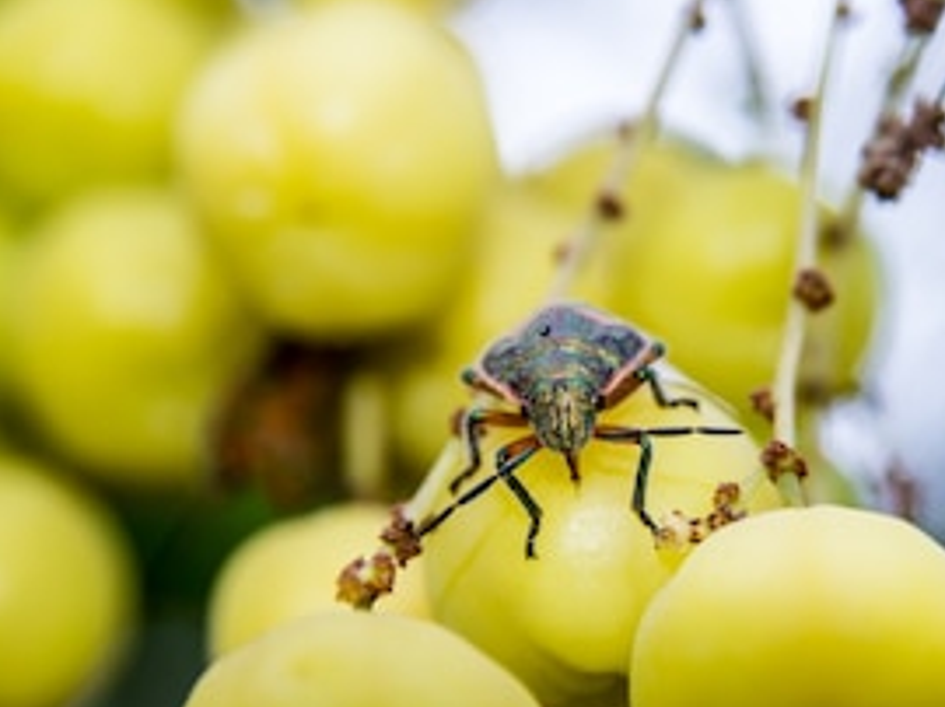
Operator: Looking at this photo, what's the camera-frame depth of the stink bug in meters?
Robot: 0.192 m
